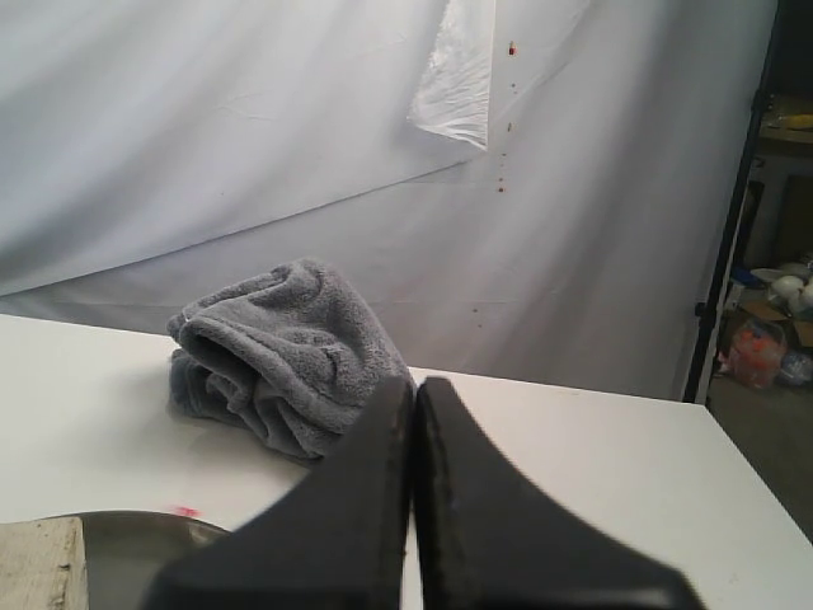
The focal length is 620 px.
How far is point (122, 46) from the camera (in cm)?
111.8
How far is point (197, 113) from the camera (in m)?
1.160
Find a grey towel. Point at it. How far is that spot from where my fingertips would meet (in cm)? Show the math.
Where the fingertips would meet: pixel (413, 455), depth: about 12.0 cm
Grey towel: pixel (286, 352), depth: about 50.8 cm
Ahead = object depth - fingertip depth = 50.8 - 12.0 = 38.8 cm
Right of the fingertips: about -9.8 cm
Down from the fingertips: about 2.5 cm
Straight-line distance = sqrt(ahead^2 + right^2 + down^2) = sqrt(38.8^2 + (-9.8)^2 + 2.5^2) = 40.1 cm
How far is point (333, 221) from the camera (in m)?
1.232
